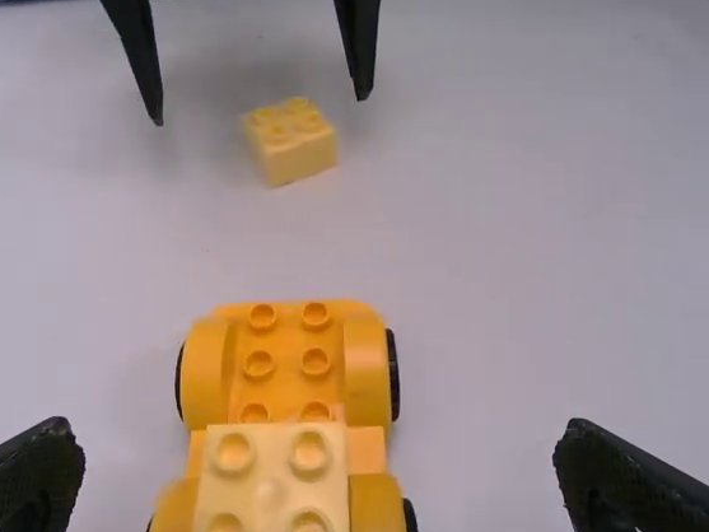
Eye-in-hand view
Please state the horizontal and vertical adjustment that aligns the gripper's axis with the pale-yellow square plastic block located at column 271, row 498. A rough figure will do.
Left by 9mm, down by 14mm.
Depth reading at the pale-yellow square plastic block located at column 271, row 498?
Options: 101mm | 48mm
101mm
